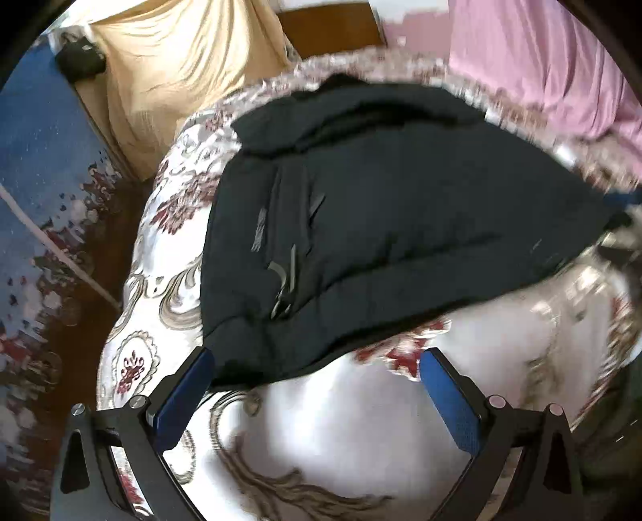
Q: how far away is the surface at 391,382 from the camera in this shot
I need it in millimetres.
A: The camera is 101mm from the surface at 391,382.
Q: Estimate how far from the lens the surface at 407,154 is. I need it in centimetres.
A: Maybe 28.7cm.
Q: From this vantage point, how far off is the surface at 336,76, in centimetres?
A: It's about 40.1cm away.
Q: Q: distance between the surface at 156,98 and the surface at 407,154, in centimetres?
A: They're about 132.8cm apart.
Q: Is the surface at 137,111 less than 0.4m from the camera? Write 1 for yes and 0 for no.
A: 0
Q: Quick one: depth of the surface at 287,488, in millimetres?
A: Approximately 77mm.
